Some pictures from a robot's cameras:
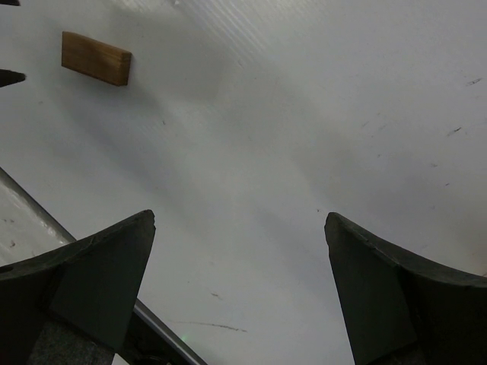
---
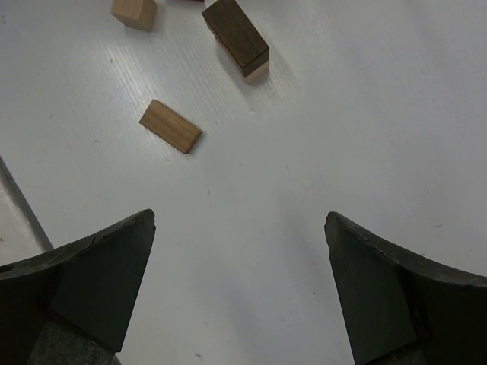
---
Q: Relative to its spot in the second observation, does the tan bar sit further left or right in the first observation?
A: left
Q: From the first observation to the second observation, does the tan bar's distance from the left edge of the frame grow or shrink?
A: grow
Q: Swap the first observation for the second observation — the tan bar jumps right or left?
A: right
